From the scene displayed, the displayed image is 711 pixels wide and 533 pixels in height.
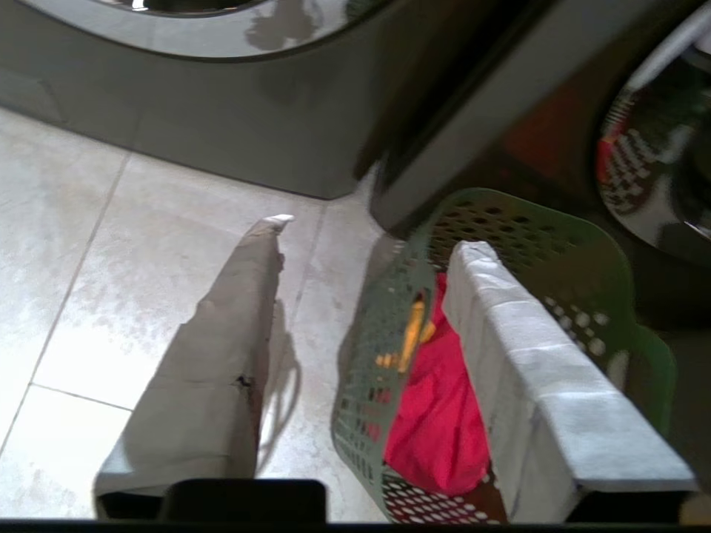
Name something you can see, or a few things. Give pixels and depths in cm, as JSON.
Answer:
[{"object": "basket", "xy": [558, 244], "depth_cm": 66.7}, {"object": "pink-red garment", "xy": [447, 414], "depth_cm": 63.9}]

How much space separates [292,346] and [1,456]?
43.2 cm

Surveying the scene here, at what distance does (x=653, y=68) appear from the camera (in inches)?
16.09

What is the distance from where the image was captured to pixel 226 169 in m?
0.759

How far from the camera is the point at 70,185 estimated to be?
72.5cm

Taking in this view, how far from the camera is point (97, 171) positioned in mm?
741

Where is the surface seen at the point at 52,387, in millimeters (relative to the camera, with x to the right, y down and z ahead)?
(-435, 174, 656)

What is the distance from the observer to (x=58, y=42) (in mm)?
521

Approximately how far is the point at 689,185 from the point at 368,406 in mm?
428

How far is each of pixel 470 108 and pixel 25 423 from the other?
71.0 cm

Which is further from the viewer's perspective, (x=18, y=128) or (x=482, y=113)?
(x=18, y=128)

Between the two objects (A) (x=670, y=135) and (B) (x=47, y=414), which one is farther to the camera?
(B) (x=47, y=414)

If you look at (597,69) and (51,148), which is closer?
(597,69)

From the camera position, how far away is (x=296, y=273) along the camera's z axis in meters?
0.794

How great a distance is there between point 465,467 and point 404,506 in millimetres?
142

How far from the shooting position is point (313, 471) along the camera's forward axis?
2.392 ft

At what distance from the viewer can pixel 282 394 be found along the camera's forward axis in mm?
744

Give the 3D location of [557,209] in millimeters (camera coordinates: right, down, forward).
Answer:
(258, -74, 642)
